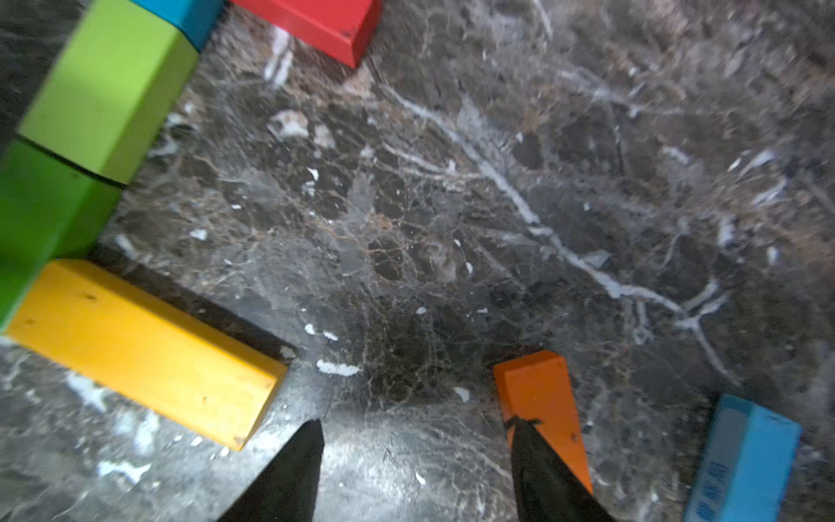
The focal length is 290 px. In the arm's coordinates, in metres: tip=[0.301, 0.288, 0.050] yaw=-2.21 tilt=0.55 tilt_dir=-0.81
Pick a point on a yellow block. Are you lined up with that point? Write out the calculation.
Yellow block: pixel (85, 319)
Where the gripper would land: (406, 395)
Error right in the picture ~ -0.119 m
Error up in the picture ~ 0.034 m
Picture right, in the arm's axes = (cos(yaw), sin(yaw)) = (cos(-2.21), sin(-2.21)) = (-0.597, -0.803)
Picture up, in the arm's axes = (-sin(yaw), cos(yaw)) = (0.803, -0.597)
Move = error right * picture right + error up * picture up = -0.119 * (-0.597, -0.803) + 0.034 * (0.803, -0.597) = (0.098, 0.075) m
New position = tip + move = (0.301, 0.288) + (0.098, 0.075) = (0.399, 0.363) m
Length of the move = sqrt(0.098**2 + 0.075**2) = 0.123 m
Lined up (within 0.02 m)? 0.123 >= 0.02, so no
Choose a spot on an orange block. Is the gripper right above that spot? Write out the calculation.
Orange block: pixel (532, 379)
Where the gripper would land: (406, 395)
Error right in the picture ~ 0.053 m
Error up in the picture ~ 0.009 m
Picture right, in the arm's axes = (cos(yaw), sin(yaw)) = (cos(-2.21), sin(-2.21)) = (-0.597, -0.803)
Picture up, in the arm's axes = (-sin(yaw), cos(yaw)) = (0.803, -0.597)
Move = error right * picture right + error up * picture up = 0.053 * (-0.597, -0.803) + 0.009 * (0.803, -0.597) = (-0.024, -0.048) m
New position = tip + move = (0.301, 0.288) + (-0.024, -0.048) = (0.277, 0.240) m
Length of the move = sqrt((-0.024)**2 + (-0.048)**2) = 0.054 m
Lined up (within 0.02 m)? 0.054 >= 0.02, so no
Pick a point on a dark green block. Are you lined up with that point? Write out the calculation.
Dark green block: pixel (68, 212)
Where the gripper would land: (406, 395)
Error right in the picture ~ -0.127 m
Error up in the picture ~ 0.070 m
Picture right, in the arm's axes = (cos(yaw), sin(yaw)) = (cos(-2.21), sin(-2.21)) = (-0.597, -0.803)
Picture up, in the arm's axes = (-sin(yaw), cos(yaw)) = (0.803, -0.597)
Move = error right * picture right + error up * picture up = -0.127 * (-0.597, -0.803) + 0.070 * (0.803, -0.597) = (0.132, 0.060) m
New position = tip + move = (0.301, 0.288) + (0.132, 0.060) = (0.433, 0.348) m
Length of the move = sqrt(0.132**2 + 0.060**2) = 0.145 m
Lined up (within 0.02 m)? 0.145 >= 0.02, so no
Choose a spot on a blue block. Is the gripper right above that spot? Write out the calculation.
Blue block: pixel (752, 443)
Where the gripper would land: (406, 395)
Error right in the picture ~ 0.161 m
Error up in the picture ~ -0.021 m
Picture right, in the arm's axes = (cos(yaw), sin(yaw)) = (cos(-2.21), sin(-2.21)) = (-0.597, -0.803)
Picture up, in the arm's axes = (-sin(yaw), cos(yaw)) = (0.803, -0.597)
Move = error right * picture right + error up * picture up = 0.161 * (-0.597, -0.803) + (-0.021) * (0.803, -0.597) = (-0.113, -0.117) m
New position = tip + move = (0.301, 0.288) + (-0.113, -0.117) = (0.188, 0.171) m
Length of the move = sqrt((-0.113)**2 + (-0.117)**2) = 0.163 m
Lined up (within 0.02 m)? 0.163 >= 0.02, so no
